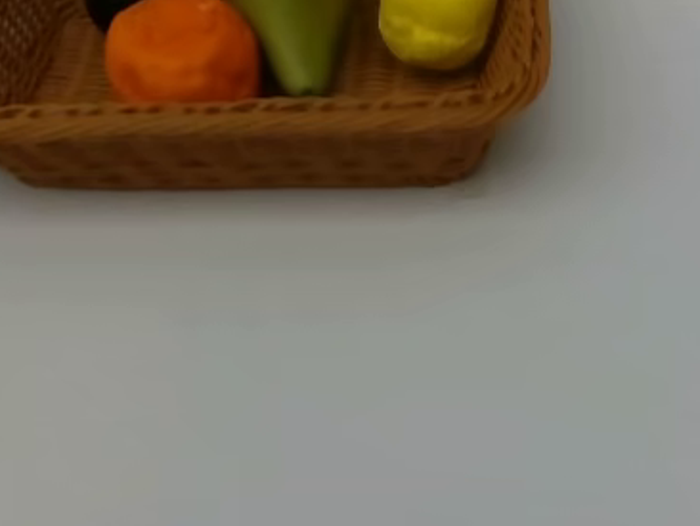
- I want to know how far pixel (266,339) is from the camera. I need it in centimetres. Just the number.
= 49.9
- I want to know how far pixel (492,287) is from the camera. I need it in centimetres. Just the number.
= 50.7
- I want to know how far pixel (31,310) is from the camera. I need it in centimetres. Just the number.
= 52.5
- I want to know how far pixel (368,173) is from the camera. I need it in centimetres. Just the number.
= 54.5
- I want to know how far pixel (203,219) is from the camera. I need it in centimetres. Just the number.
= 55.7
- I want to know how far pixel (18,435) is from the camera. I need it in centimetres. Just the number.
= 47.5
